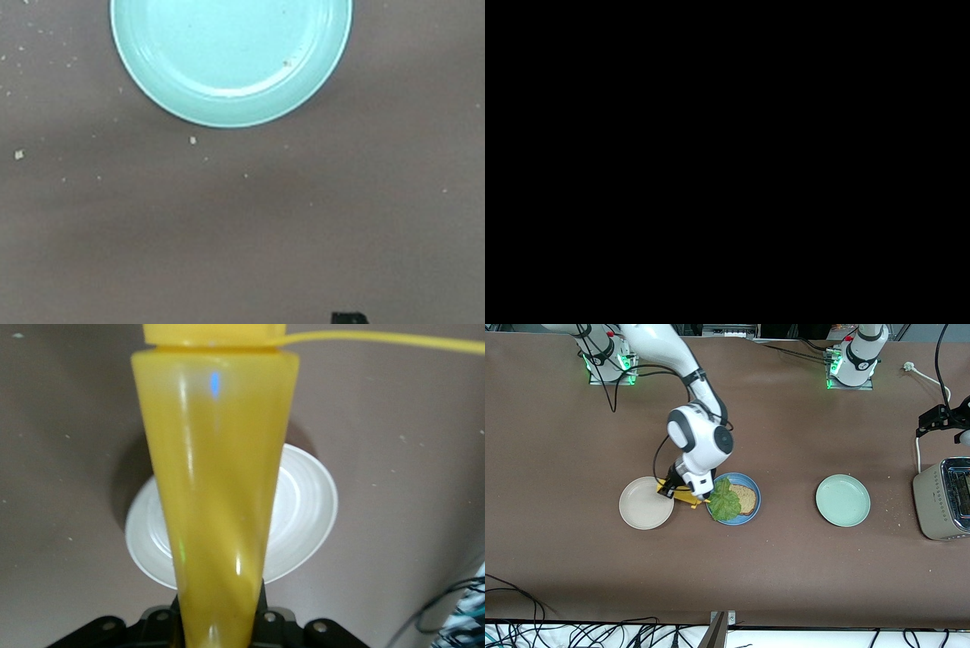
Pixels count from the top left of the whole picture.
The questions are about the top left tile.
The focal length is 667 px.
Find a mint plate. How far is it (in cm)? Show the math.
Pixel: (232, 6)
Endpoints: (109, 7), (351, 7)
Size in the image = 351 - 109 = 242 px
Physical size ~ 20.3 cm
Distance = focal length * physical size / size in the image = 667 * 20.3 / 242 = 56.0 cm
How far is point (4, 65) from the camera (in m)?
0.565
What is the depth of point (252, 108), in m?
0.570
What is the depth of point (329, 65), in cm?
56.3
